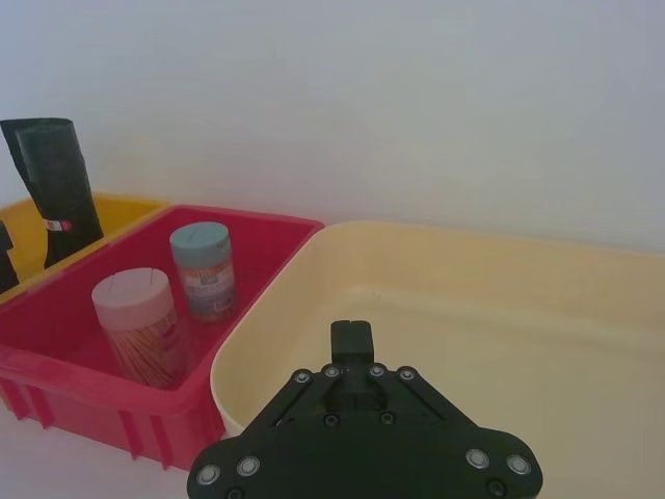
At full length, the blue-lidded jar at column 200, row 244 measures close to 87 mm.
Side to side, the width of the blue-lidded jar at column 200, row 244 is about 44 mm.
